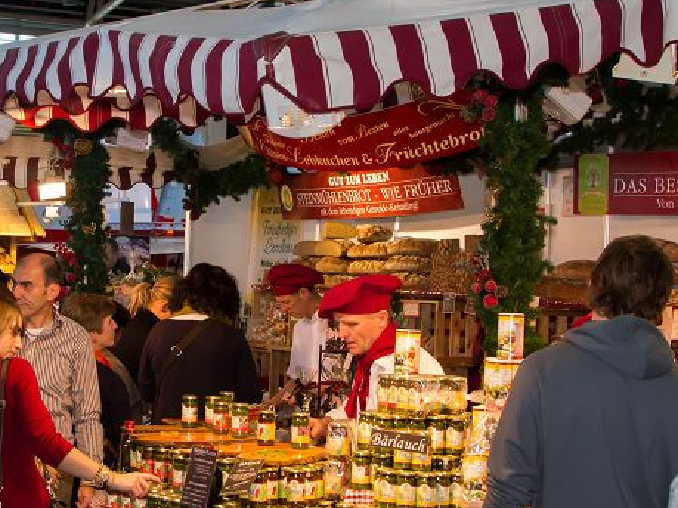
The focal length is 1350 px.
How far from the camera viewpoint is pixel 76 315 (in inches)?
242

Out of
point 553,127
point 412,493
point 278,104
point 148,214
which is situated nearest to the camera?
point 412,493

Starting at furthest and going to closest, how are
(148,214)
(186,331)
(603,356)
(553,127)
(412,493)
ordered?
(148,214), (553,127), (186,331), (412,493), (603,356)

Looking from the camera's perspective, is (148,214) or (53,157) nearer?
(53,157)

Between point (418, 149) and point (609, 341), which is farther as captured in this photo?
point (418, 149)

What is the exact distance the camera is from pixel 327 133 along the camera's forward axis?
7501 millimetres

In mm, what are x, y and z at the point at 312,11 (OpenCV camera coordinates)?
(-107, -945, 5326)

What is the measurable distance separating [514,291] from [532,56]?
123 centimetres

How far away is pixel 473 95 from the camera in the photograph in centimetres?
579

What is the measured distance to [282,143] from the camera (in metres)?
7.84

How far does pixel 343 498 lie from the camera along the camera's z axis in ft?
13.7

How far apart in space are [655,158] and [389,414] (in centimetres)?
363

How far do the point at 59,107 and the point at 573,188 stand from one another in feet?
9.47

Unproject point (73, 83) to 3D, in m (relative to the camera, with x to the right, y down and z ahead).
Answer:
(-1.09, -0.70, 5.50)

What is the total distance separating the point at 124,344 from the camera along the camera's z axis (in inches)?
297

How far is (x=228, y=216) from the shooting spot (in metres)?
9.65

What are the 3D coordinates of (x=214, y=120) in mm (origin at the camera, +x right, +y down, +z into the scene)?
(-833, -896, 9077)

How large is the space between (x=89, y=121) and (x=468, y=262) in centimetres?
225

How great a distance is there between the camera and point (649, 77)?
5.35 meters

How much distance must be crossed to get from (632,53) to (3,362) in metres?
2.42

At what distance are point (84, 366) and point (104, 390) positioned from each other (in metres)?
0.83

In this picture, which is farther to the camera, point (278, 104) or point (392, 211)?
point (392, 211)

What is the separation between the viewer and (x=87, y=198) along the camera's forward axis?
7.92 metres
